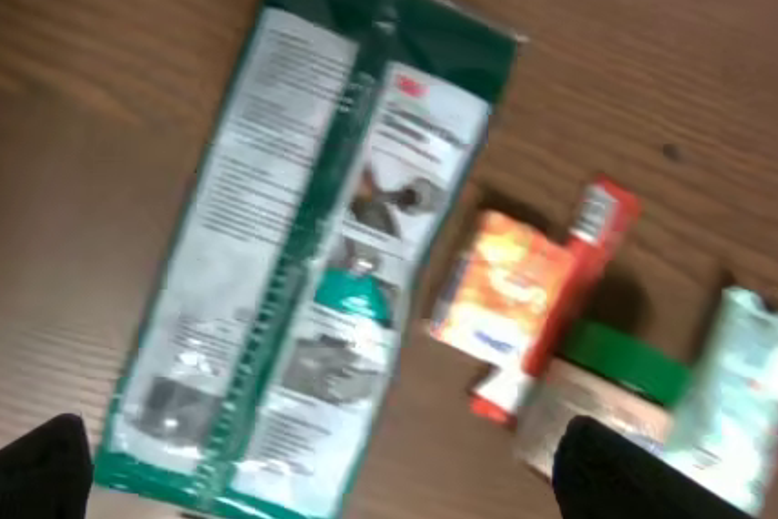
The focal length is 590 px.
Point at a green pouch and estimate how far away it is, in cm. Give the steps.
Pixel: (372, 71)
Edges: (188, 207), (412, 292)
Apparent size = √((412 − 188)² + (292 − 207)²) = 240 px
Actual size ≈ 12.6 cm
Distance from the camera = focal length × actual size / apparent size = 590 × 12.6 / 240 = 31.0 cm
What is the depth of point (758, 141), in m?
0.366
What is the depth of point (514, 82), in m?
0.335
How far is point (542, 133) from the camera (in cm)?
34.0
